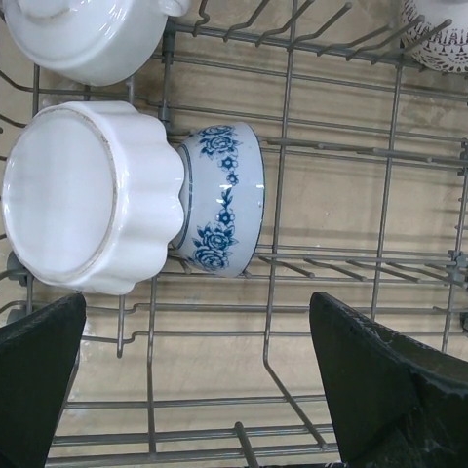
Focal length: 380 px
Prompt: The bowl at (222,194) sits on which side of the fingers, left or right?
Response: Right

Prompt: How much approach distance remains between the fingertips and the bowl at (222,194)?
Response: 0.097 m

